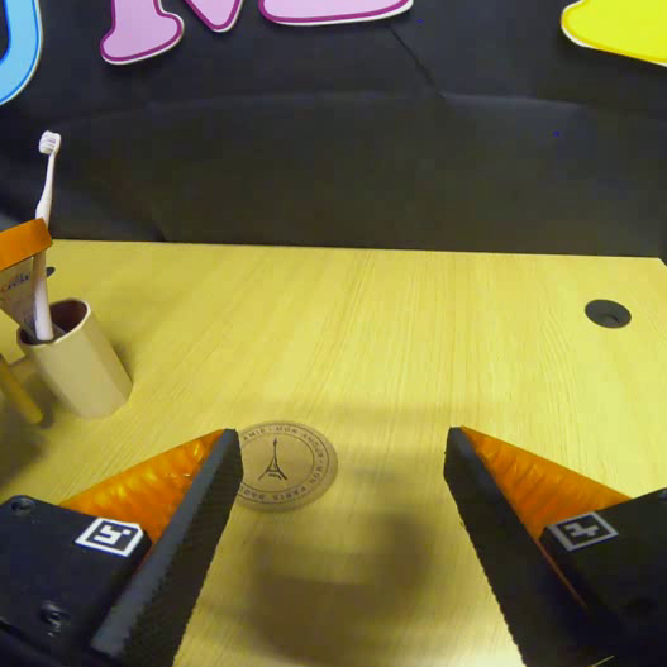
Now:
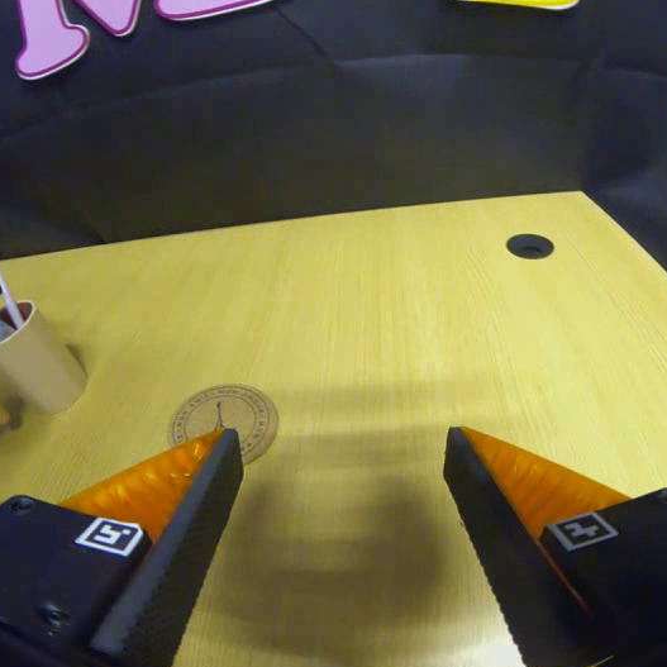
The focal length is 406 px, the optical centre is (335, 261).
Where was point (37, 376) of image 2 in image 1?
[77, 377]
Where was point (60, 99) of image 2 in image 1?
[144, 89]
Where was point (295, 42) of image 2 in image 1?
[405, 66]
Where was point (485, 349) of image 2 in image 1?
[552, 418]
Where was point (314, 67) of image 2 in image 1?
[421, 96]
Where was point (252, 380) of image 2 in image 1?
[313, 420]
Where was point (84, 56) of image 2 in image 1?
[176, 47]
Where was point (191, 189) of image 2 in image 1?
[270, 202]
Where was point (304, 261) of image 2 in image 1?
[377, 295]
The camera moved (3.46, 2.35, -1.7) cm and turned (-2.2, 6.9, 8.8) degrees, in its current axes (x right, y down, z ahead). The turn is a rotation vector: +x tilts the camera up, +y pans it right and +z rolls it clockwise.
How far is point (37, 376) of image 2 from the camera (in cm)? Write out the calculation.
Match in image 1: (77, 377)
Lens distortion: too large to triangulate
Depth by eye ≈ 28.1 cm
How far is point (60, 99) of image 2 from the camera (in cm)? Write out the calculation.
Match in image 1: (144, 89)
Lens distortion: too large to triangulate
Depth by eye ≈ 39.6 cm
